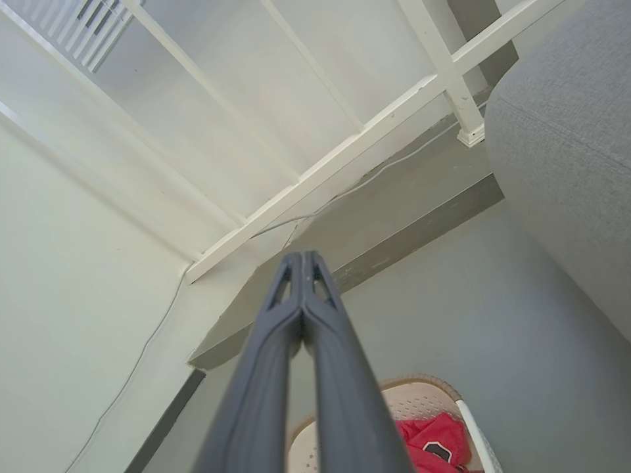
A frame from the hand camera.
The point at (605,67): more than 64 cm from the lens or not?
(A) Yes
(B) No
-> (B)
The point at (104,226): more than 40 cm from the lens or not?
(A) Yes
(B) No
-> (A)
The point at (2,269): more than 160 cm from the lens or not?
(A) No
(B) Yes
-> (A)
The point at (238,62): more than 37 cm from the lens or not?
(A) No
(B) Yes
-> (B)
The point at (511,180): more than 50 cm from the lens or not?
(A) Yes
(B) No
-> (B)
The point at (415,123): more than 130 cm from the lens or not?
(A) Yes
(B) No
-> (B)
